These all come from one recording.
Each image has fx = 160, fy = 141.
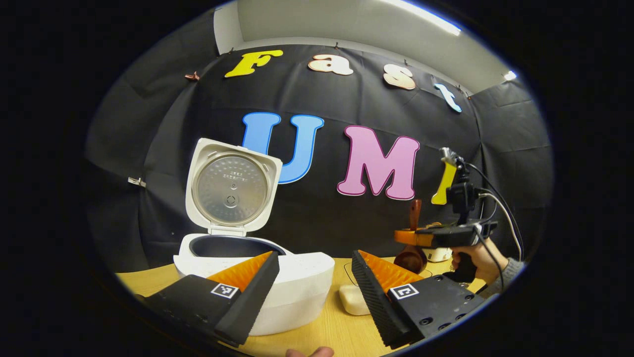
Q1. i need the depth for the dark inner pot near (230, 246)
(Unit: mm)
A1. Approximately 320 millimeters

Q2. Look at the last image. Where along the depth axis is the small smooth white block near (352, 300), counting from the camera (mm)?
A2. Approximately 268 millimeters

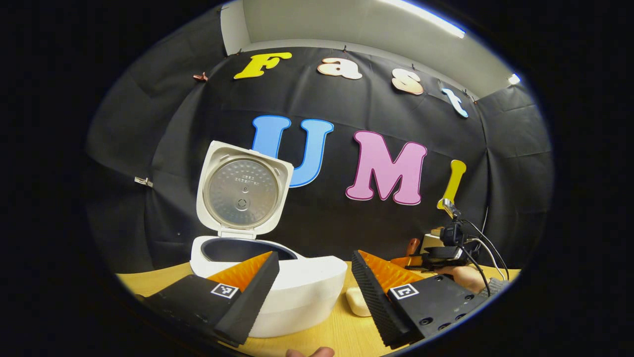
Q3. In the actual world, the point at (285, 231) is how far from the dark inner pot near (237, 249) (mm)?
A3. Approximately 292 millimeters

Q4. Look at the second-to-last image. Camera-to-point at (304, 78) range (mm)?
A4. Approximately 625 millimeters

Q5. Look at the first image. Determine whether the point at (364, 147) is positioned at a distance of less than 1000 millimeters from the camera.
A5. Yes

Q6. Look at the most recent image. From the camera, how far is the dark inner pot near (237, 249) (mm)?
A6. Approximately 324 millimeters

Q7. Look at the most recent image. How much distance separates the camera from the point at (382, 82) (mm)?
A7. Approximately 637 millimeters

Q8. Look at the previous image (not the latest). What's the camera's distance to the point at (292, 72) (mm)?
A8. Approximately 629 millimeters

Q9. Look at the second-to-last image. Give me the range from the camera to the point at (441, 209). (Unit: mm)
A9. Approximately 625 millimeters

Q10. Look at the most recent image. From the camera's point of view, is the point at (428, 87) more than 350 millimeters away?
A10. Yes

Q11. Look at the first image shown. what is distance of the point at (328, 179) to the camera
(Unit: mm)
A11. Approximately 603 millimeters

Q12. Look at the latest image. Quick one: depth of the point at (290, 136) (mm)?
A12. Approximately 609 millimeters

